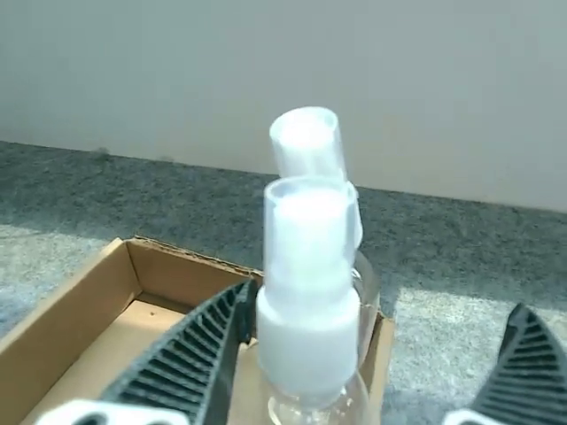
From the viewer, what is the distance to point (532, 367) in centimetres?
8.4

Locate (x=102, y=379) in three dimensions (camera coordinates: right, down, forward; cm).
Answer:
(-9.4, 8.2, 19.6)

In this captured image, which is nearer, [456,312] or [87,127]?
[456,312]

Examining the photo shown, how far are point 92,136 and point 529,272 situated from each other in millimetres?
373

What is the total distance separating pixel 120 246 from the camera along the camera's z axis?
217 mm

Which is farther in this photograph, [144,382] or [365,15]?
[365,15]

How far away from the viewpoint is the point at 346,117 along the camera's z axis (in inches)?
12.34

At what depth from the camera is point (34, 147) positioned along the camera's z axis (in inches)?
14.96

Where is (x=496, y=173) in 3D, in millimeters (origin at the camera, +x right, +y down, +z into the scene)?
(160, -31, 317)

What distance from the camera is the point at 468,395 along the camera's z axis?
19.9 centimetres

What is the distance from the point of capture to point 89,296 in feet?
0.661

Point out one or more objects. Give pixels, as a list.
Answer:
- capped bottle [308, 283]

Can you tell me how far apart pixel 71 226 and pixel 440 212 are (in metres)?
0.281

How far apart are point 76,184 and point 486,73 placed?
327 millimetres

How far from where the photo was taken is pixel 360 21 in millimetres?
274

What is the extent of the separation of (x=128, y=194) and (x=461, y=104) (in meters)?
0.266

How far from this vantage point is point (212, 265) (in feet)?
0.694
